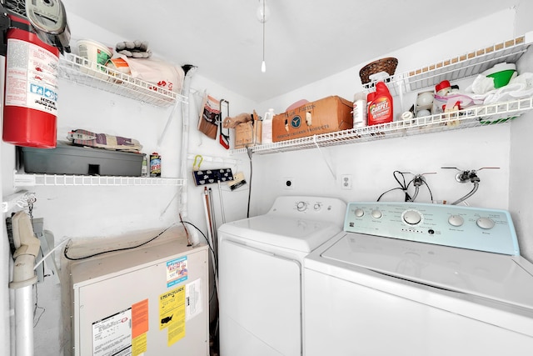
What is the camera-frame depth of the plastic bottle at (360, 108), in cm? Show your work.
Edges: (359, 92), (359, 128)
Physical size parallel to the image plane ≈ 23.3 cm
Size in the image = 128 - 92 = 36 px
Focal length ≈ 190 px
Distance from the camera = focal length * physical size / size in the image = 190 * 23.3 / 36 = 123.0 cm
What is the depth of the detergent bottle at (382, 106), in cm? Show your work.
Edges: (380, 81), (379, 124)
Physical size parallel to the image plane ≈ 25.9 cm
Size in the image = sqrt((380 - 379)^2 + (124 - 81)^2) = 43 px
Distance from the camera = focal length * physical size / size in the image = 190 * 25.9 / 43 = 114.4 cm
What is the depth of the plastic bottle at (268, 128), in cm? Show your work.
Edges: (268, 109), (266, 144)
Physical size parallel to the image plane ≈ 31.5 cm
Size in the image = sqrt((268 - 266)^2 + (144 - 109)^2) = 35 px
Distance from the camera = focal length * physical size / size in the image = 190 * 31.5 / 35 = 171.0 cm
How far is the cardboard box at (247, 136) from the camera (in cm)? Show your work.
Edges: (248, 121), (248, 146)
Physical size parallel to the image plane ≈ 23.5 cm
Size in the image = 146 - 121 = 25 px
Distance from the camera = focal length * physical size / size in the image = 190 * 23.5 / 25 = 178.6 cm
